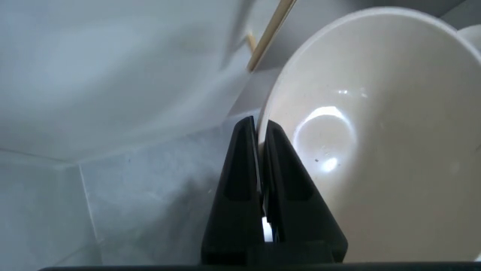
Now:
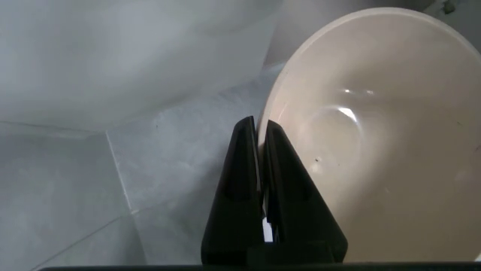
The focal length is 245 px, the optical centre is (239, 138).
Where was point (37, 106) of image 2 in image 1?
[50, 143]
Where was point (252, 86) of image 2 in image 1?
[214, 129]
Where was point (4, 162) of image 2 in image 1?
[5, 191]
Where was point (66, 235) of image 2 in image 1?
[46, 261]
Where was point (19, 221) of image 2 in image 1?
[13, 245]
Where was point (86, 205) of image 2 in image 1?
[61, 232]
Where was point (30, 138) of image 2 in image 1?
[24, 169]
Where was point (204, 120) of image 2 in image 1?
[173, 156]
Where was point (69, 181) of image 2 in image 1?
[50, 210]
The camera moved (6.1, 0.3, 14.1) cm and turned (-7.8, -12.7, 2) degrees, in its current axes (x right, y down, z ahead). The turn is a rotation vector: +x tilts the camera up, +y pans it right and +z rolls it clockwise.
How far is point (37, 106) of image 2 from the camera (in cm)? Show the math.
Same point in image 1: (50, 143)
Lens distortion: small
Corrected for the turn = (50, 143) rotated by (7.8, 12.7, -2) degrees = (124, 116)
Disparity in x = 124 − 37 = 87 px
Pixels from centre = 124 − 239 = -115 px
Depth = (focal length × move right − pixels from centre × move ahead) ÷ disparity = (245 × 6.1 − (-115) × 14.1) ÷ 87 = (1494.5 − (-1621.5)) ÷ 87 = 3116 ÷ 87 = 35.8 cm
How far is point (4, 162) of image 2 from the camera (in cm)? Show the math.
Same point in image 1: (5, 191)
Lens distortion: small
Corrected for the turn = (5, 191) rotated by (7.8, 12.7, -2) degrees = (96, 157)
Disparity in x = 96 − 4 = 92 px
Pixels from centre = 96 − 239 = -143 px
Depth = (focal length × move right − pixels from centre × move ahead) ÷ disparity = (245 × 6.1 − (-143) × 14.1) ÷ 92 = (1494.5 − (-2016.3)) ÷ 92 = 3510.8 ÷ 92 = 38.2 cm
